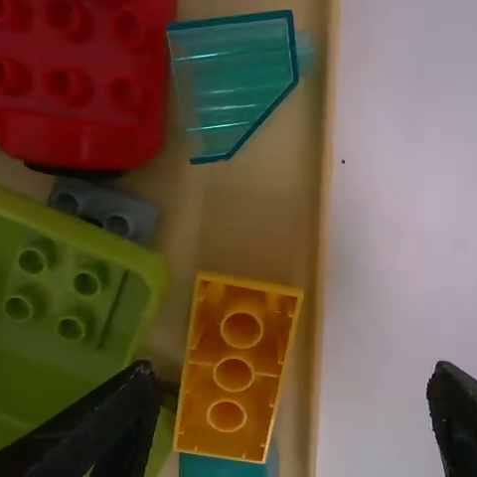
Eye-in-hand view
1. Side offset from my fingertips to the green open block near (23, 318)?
0.085 m left
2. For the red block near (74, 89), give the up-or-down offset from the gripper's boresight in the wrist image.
0.065 m up
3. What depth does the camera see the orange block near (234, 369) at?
Around 0.125 m
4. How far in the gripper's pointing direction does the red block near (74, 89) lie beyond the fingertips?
Around 0.031 m
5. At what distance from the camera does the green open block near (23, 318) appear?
Around 0.121 m
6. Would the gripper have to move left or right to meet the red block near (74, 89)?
Left
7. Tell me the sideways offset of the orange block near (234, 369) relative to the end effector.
0.018 m left
